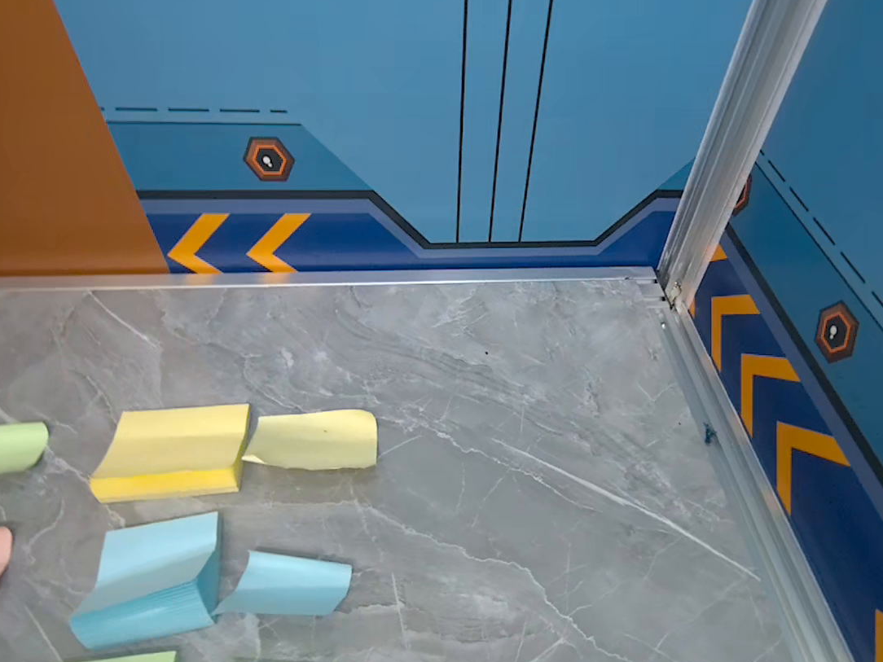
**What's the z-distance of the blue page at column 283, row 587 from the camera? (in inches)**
approx. 15.4 inches

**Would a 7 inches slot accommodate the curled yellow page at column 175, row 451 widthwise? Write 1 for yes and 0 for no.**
1

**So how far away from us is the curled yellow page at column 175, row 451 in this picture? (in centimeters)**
approx. 44.0 centimeters

